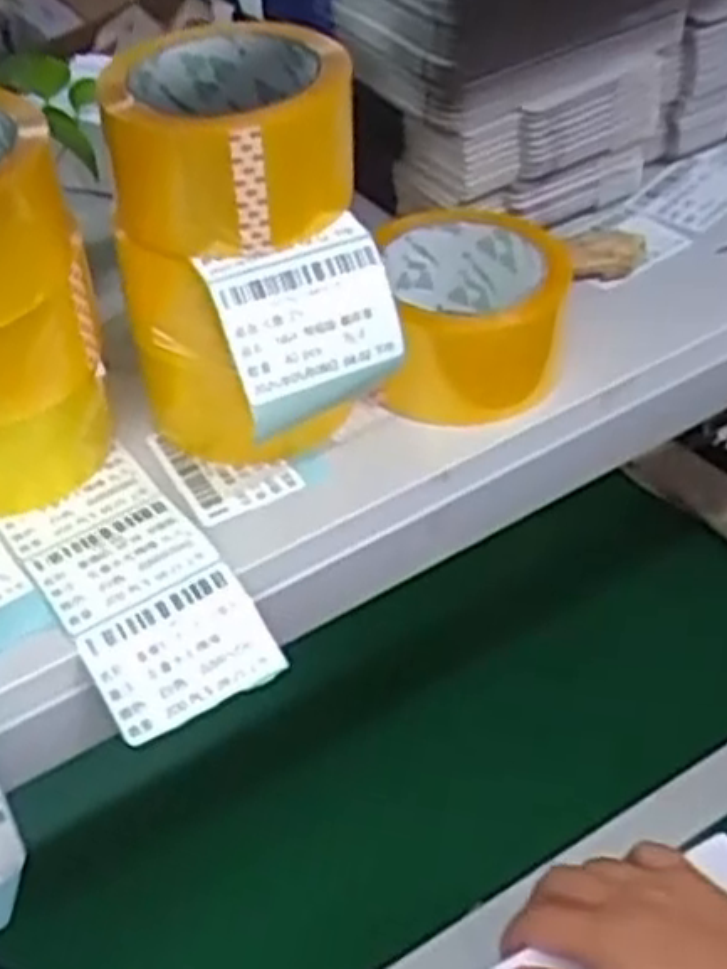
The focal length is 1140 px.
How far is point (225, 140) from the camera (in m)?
0.429
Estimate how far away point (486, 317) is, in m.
0.505
